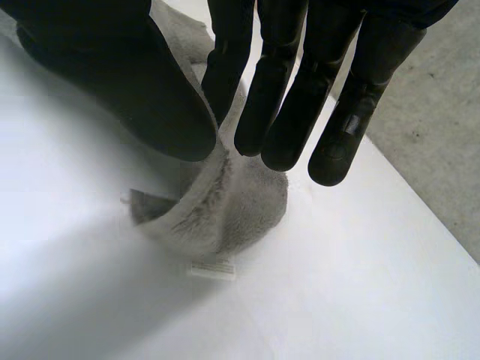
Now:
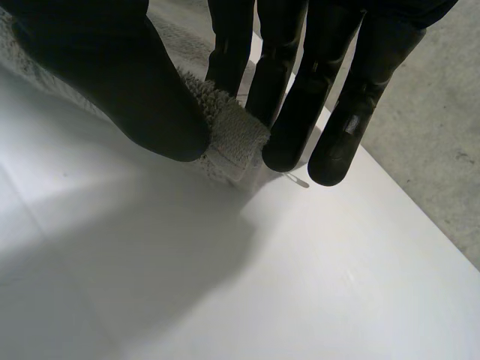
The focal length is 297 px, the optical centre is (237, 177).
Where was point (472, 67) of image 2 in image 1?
out of view
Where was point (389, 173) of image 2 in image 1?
[437, 215]
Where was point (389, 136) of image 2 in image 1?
[439, 183]
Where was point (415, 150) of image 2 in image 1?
[463, 198]
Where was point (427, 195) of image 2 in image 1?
[473, 239]
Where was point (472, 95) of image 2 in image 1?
out of view
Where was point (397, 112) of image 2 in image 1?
[448, 163]
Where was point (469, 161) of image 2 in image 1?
out of view
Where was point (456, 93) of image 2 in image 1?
out of view
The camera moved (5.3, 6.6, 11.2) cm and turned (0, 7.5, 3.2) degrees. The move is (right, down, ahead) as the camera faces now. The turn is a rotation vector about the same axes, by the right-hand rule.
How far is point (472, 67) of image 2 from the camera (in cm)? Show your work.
In image 1: out of view, so can't triangulate
Depth by eye: about 45.1 cm
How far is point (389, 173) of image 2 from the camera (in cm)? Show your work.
In image 1: (437, 215)
Lens distortion: small
With the camera's turn undone = (437, 215) rotated by (0, -7.5, -3.2) degrees = (386, 203)
Disparity in y = 203 - 173 = 30 px
Pixels from centre = 203 - 177 = 26 px
Depth = (focal length * move down - pixels from centre * move ahead) / disparity = (297 * 6.6 - 26 * 11.2) / 30 = (1960.2 - 291.2) / 30 = 1669 / 30 = 55.6 cm
